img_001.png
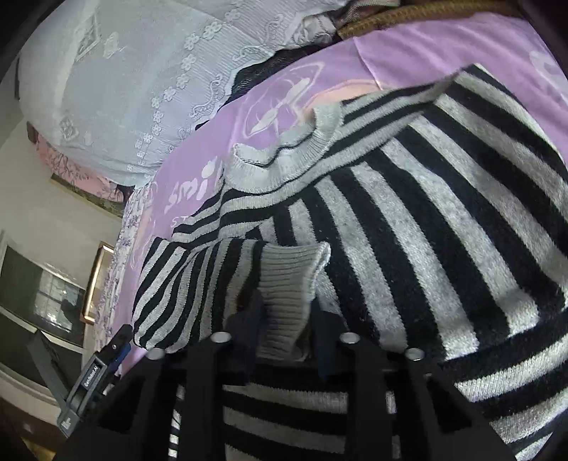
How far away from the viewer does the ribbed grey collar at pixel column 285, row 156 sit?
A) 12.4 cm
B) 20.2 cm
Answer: B)
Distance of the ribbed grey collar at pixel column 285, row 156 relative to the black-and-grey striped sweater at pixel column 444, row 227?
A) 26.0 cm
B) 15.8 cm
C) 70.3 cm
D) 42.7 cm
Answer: B)
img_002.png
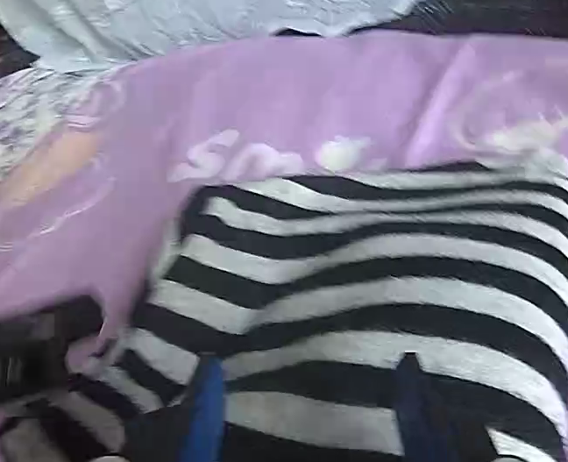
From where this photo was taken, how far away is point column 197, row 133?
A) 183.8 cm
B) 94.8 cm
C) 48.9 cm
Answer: C)
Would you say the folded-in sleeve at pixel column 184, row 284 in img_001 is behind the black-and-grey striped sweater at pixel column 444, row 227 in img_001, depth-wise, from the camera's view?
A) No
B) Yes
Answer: B)
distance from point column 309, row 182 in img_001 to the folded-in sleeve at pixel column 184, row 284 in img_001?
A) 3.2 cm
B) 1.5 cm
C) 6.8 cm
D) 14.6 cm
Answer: D)
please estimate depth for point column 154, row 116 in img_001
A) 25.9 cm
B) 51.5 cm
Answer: B)
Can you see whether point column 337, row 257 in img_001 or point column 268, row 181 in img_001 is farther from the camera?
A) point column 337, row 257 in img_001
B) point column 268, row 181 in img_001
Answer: B)
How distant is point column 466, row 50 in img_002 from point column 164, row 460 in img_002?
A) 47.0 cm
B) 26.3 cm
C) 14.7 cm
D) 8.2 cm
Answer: A)
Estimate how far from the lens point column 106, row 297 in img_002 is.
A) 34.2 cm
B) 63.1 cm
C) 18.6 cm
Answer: A)
